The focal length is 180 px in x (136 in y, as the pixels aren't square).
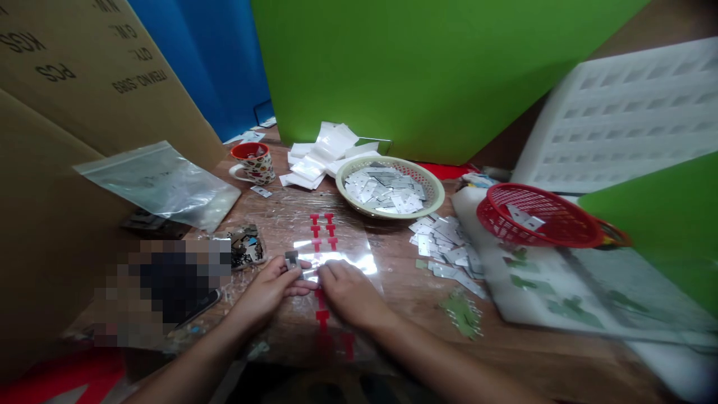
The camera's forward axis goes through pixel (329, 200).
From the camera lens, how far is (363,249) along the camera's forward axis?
362mm

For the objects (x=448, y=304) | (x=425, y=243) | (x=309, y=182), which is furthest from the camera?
(x=309, y=182)

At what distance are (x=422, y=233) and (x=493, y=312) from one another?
0.646ft

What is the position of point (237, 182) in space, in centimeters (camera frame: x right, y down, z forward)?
(-24.5, -6.3, 47.1)

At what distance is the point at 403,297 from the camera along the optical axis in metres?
0.309

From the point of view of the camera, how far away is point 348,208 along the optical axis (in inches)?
17.19

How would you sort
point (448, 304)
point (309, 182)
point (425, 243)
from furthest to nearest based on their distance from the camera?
point (309, 182)
point (425, 243)
point (448, 304)

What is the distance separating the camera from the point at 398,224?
0.410 metres

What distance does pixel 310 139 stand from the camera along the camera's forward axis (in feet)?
1.854

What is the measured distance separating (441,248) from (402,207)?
137 mm

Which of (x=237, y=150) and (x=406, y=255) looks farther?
(x=237, y=150)

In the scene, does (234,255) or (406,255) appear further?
(406,255)

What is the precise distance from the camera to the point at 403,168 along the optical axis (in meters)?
0.454

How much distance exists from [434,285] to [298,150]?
1.721 ft

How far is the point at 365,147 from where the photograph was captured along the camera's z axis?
520mm

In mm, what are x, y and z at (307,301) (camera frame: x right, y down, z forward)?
(-36, 224, 296)

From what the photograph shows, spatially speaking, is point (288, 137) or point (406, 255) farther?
point (288, 137)

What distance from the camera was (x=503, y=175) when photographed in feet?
1.745

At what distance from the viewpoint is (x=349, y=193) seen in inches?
15.61

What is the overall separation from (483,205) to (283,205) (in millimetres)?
424

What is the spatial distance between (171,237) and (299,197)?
0.272 m

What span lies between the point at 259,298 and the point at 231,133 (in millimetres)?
652

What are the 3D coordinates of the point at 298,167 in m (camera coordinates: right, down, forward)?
(-0.081, -0.117, 0.473)
